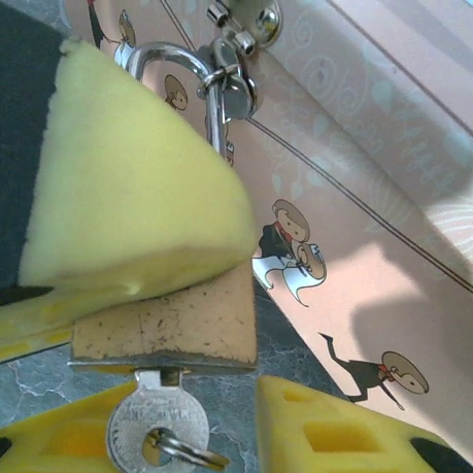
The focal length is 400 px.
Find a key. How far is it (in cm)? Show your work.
Pixel: (158, 409)
Endpoints: (107, 428), (208, 428)
Size in the image = 208 − 107 = 101 px
Physical size ≈ 1.6 cm
Depth = focal length × physical size / size in the image = 400 × 1.6 / 101 = 6.3 cm
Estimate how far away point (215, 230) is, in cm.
6.1
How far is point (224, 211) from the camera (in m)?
0.063
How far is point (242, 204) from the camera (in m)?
0.067
